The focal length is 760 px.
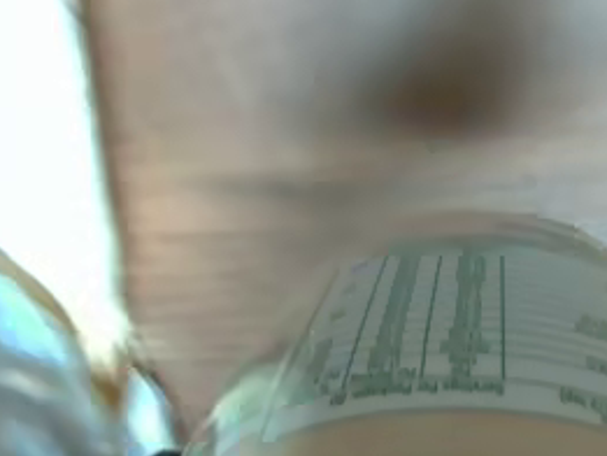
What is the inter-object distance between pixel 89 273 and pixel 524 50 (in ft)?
0.39

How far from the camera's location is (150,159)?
20.2 cm

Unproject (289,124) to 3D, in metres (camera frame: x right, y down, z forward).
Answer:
(-0.003, -0.025, 0.190)

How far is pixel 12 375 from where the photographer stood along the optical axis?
19.9 centimetres

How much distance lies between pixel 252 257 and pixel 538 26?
0.304ft

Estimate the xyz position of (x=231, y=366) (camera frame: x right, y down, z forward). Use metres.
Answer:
(-0.019, 0.038, 0.215)

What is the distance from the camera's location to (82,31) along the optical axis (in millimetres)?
196

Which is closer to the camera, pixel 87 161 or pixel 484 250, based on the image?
pixel 484 250

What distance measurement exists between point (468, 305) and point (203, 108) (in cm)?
13.0

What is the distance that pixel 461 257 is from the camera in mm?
88

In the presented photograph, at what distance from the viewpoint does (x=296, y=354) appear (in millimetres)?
79

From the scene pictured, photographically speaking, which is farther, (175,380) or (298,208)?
(175,380)

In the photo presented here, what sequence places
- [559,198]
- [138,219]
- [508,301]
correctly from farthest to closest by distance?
[138,219]
[559,198]
[508,301]

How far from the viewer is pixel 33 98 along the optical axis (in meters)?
0.20

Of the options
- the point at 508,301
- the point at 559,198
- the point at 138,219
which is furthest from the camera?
the point at 138,219

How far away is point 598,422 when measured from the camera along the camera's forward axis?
6.0 cm

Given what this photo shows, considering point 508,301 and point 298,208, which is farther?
point 298,208

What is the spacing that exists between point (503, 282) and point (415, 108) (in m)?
0.10

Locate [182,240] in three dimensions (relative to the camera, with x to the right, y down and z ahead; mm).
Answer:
(-30, 3, 207)

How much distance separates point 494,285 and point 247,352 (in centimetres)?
13.9

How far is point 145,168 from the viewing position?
0.668ft

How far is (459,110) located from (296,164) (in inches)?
1.68

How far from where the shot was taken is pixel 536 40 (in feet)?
0.55
